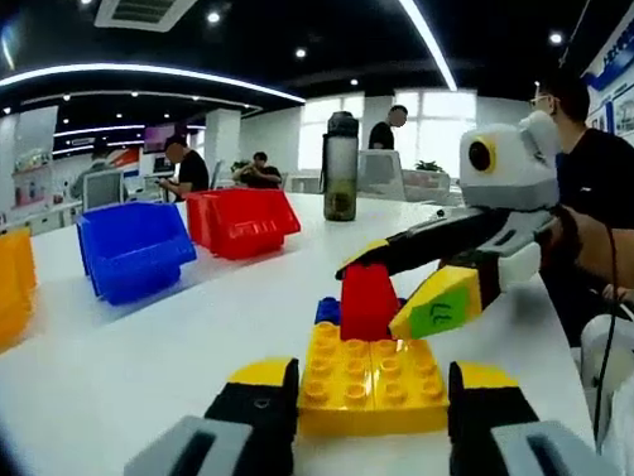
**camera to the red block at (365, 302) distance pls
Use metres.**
0.140

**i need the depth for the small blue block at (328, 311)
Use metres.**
0.161

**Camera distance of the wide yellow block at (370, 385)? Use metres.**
0.100

